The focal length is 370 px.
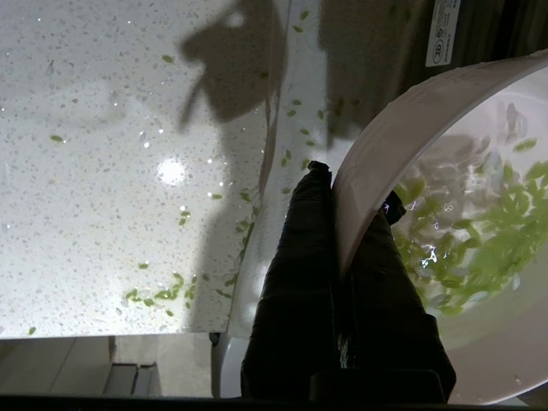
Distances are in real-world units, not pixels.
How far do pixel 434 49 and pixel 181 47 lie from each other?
0.657ft

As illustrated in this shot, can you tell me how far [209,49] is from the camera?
12.56 inches

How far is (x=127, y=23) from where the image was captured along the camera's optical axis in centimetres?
30.3

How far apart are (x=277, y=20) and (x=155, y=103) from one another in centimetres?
12.6

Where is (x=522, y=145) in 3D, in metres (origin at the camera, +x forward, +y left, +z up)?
(0.144, -0.100, 0.024)

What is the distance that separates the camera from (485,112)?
13.7cm

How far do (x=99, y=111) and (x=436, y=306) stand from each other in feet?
0.961

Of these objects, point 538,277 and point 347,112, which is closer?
point 538,277

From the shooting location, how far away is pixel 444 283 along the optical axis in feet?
0.509

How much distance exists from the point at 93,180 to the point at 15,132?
0.217ft

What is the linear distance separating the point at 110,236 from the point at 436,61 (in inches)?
12.02

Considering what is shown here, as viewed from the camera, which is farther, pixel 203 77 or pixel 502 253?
pixel 203 77

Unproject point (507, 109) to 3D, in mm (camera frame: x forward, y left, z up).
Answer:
(137, -90, 37)

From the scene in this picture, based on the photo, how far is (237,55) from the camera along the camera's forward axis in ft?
1.062

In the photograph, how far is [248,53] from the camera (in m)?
0.325

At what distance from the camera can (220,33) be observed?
1.041ft

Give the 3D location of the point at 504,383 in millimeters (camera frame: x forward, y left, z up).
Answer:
(151, -98, -76)

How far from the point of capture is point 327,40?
0.333 meters

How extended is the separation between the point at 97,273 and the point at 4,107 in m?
0.156

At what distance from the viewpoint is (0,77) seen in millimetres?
294

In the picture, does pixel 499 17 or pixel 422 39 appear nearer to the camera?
pixel 499 17
